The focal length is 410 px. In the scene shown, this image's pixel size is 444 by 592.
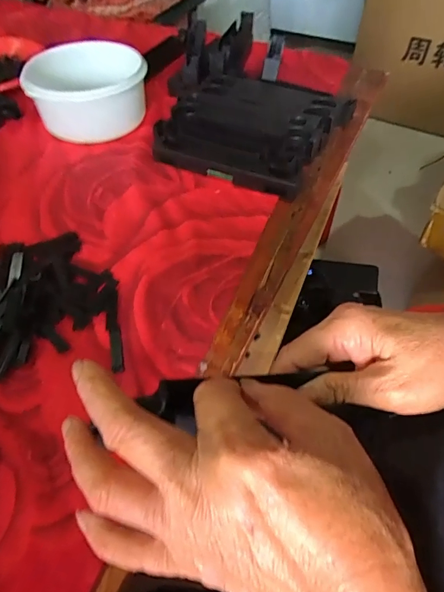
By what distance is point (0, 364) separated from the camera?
34.5cm

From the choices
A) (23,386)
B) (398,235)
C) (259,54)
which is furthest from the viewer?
(398,235)

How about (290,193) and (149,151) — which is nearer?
(290,193)

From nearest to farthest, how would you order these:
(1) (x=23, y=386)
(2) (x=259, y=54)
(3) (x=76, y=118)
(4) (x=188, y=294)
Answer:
(1) (x=23, y=386)
(4) (x=188, y=294)
(3) (x=76, y=118)
(2) (x=259, y=54)

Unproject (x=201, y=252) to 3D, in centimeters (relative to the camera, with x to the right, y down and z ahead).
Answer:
(-2.2, -4.6, 43.1)

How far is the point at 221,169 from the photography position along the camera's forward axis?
50.0 cm

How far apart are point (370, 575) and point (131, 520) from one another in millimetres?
95

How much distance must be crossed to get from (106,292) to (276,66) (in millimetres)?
431

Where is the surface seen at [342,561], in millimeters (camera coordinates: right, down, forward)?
(43, 95, 145)

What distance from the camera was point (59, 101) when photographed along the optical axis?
0.51 metres

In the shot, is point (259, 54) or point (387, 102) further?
point (387, 102)

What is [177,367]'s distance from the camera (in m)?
0.35

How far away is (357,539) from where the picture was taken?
0.15 m

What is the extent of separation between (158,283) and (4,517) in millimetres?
225

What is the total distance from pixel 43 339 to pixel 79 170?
0.26 m

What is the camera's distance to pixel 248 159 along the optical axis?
1.650 ft

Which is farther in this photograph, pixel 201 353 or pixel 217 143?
pixel 217 143

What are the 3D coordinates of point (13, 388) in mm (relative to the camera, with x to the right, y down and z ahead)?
(-174, 77, 338)

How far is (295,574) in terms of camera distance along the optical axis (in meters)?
0.15

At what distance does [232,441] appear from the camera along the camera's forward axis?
15.9cm

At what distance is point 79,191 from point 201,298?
229 millimetres

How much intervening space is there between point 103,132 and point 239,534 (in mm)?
529

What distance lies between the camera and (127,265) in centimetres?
41.9
